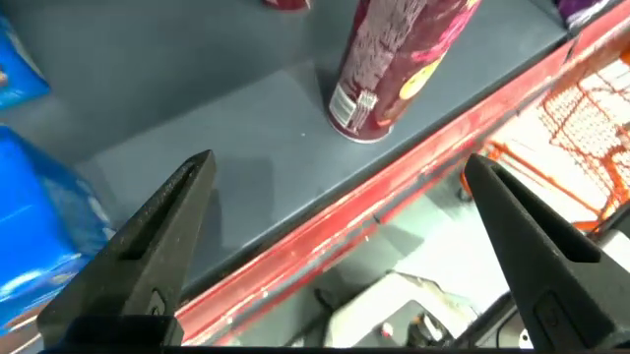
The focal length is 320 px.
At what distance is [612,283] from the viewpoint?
70 millimetres

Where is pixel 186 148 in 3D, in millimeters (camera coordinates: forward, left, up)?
(258, 104, 28)

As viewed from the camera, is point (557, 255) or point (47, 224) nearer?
point (557, 255)

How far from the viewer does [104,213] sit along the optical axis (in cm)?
22.0

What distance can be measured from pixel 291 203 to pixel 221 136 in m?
0.08

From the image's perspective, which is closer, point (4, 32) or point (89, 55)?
point (4, 32)

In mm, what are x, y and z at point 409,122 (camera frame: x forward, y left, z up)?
(305, -89, 58)

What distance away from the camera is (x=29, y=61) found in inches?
9.68

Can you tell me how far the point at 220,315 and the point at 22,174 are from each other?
0.16 metres

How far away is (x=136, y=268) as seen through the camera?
75 millimetres

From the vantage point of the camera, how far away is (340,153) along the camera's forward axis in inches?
11.02

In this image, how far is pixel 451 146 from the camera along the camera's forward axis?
34.4 cm

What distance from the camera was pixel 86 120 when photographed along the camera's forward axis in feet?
0.84

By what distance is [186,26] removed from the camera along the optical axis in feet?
1.00

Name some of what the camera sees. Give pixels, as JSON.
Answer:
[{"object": "red shelf lip", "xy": [395, 201]}, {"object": "orange wire cart", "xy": [581, 128]}]

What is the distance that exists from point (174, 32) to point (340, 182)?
0.694 feet

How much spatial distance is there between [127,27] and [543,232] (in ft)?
1.17

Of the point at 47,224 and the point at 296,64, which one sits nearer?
the point at 47,224
